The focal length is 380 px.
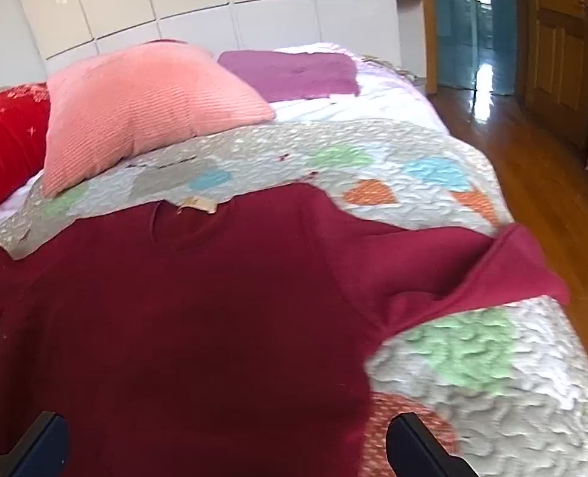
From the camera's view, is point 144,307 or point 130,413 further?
point 144,307

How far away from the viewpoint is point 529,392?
220 millimetres

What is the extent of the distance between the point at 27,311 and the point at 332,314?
0.287 meters

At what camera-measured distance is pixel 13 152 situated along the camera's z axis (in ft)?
1.948

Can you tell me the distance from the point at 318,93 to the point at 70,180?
20.08 inches

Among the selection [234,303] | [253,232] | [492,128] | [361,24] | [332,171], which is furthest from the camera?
[492,128]

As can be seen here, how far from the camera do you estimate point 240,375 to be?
0.247 meters

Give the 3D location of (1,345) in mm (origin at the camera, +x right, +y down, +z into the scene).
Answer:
(-257, 86, 249)

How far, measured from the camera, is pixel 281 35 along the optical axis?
6.020 ft

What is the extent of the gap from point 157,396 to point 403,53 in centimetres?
265.4

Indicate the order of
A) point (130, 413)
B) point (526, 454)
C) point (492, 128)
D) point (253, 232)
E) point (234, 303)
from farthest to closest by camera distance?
point (492, 128), point (253, 232), point (234, 303), point (130, 413), point (526, 454)

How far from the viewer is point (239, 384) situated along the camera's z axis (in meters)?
0.241

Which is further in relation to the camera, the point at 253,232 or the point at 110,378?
the point at 253,232

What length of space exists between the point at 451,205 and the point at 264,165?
253mm

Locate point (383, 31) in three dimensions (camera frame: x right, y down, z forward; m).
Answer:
(0.534, -1.151, 1.815)

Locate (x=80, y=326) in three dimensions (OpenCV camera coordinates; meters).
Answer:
(-0.191, 0.075, 0.291)

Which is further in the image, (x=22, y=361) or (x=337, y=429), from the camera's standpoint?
(x=22, y=361)

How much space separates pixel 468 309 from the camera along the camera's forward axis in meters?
0.262

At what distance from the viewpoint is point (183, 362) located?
25.9cm

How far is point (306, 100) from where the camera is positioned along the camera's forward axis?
0.756 metres

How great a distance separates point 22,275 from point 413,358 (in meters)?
0.413

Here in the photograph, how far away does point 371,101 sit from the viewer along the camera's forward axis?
71.9 centimetres

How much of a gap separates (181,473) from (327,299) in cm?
16.9
